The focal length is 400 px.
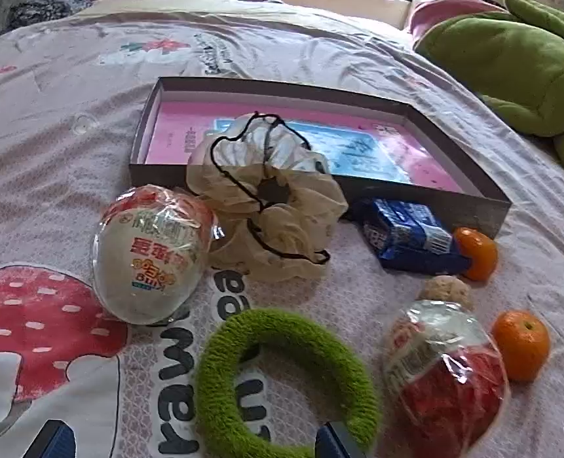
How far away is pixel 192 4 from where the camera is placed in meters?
1.259

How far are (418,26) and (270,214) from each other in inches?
38.33

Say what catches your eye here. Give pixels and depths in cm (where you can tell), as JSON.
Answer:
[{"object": "clear-wrapped red snack packet", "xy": [448, 396]}, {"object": "cream gauze scrunchie", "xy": [268, 199], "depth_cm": 22.6}, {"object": "white egg-shaped packaged toy", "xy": [150, 262], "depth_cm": 15.9}, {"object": "fuzzy green fabric ring", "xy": [284, 396]}]

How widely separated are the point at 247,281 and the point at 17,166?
0.219m

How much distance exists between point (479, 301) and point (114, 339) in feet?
0.726

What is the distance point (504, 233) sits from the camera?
0.329 metres

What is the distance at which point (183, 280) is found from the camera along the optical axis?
0.559 ft

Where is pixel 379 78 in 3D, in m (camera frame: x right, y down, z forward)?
(0.176, -0.265, 0.658)

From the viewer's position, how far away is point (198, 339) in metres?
0.175

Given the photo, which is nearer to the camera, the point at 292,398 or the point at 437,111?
the point at 292,398

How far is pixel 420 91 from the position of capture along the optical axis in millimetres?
650

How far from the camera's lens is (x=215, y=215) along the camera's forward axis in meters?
0.215

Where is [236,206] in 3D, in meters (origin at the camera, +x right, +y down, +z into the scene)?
(-0.024, -0.012, 0.213)

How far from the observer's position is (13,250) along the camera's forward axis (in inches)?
7.92

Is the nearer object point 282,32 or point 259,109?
point 259,109

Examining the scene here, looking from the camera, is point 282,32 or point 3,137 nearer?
point 3,137

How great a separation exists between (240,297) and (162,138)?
20.4cm

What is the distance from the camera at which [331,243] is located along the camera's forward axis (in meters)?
0.254
